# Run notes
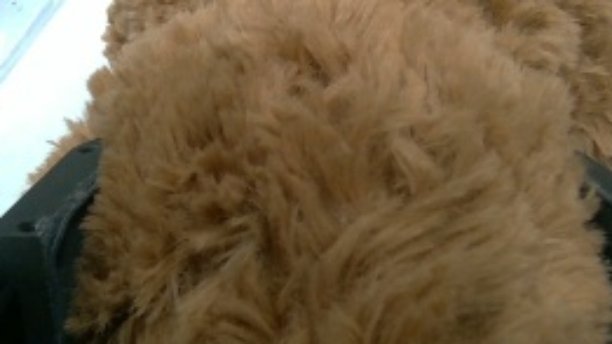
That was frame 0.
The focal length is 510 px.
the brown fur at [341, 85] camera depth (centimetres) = 7.3
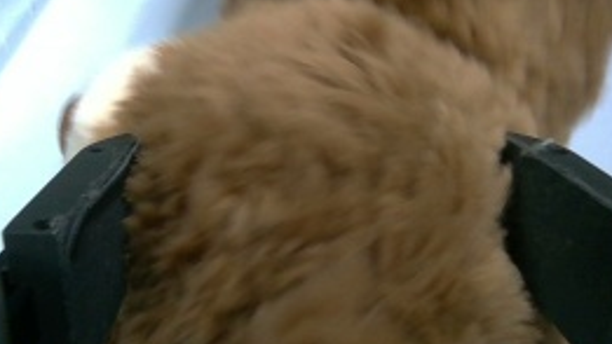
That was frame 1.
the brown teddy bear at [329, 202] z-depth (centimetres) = 8.4
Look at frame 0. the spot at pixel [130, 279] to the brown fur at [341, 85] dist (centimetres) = 4.1
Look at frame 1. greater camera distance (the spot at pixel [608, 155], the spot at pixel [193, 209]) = spot at pixel [608, 155]
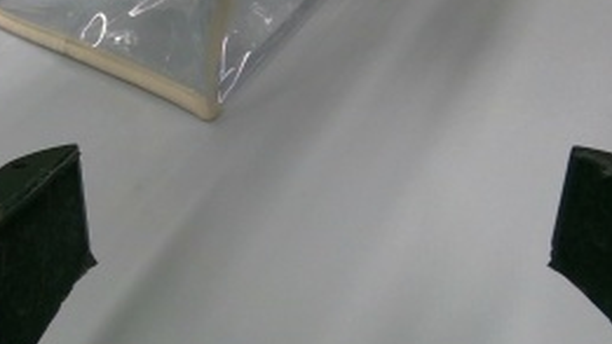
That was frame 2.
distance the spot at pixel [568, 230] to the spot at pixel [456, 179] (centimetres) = 16.5
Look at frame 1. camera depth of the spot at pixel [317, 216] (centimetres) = 8.3
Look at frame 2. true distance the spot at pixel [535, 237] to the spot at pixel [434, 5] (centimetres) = 16.2
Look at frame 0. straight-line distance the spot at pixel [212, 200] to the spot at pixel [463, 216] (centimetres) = 3.4
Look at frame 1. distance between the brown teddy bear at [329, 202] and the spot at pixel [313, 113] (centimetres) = 1.5
